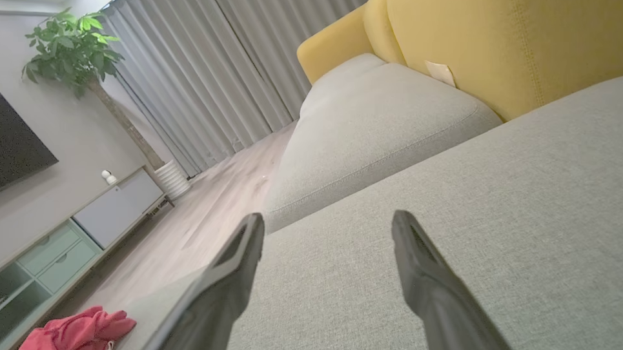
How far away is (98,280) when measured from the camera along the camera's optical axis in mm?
2305

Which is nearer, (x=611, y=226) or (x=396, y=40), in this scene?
(x=611, y=226)

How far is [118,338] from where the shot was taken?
1.485ft

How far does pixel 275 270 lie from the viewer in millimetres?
382

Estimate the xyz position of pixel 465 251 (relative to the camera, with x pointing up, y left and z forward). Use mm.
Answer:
(-63, -127, 254)

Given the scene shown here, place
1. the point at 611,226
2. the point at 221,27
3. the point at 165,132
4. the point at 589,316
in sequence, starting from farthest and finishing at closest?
1. the point at 165,132
2. the point at 221,27
3. the point at 611,226
4. the point at 589,316

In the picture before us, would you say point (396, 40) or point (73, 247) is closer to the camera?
point (396, 40)

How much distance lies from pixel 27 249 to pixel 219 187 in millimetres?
1370

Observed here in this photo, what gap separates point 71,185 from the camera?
2740mm

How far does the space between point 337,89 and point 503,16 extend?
103.4 centimetres

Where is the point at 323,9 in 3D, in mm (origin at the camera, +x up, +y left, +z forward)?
(1736, -132, 3457)

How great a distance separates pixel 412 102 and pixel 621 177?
558mm

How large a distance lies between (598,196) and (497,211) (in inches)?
2.86

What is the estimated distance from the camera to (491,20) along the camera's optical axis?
0.53 metres

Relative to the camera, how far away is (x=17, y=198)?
7.542ft

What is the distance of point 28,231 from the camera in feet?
7.42

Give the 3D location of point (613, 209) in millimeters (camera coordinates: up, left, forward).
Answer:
(-25, -221, 217)

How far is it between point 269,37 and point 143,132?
5.977 feet

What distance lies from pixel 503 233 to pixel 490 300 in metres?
0.07

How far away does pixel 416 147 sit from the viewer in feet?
2.06

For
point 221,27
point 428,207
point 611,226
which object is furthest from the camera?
point 221,27

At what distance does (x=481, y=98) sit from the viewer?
0.70 m

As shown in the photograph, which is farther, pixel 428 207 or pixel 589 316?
pixel 428 207
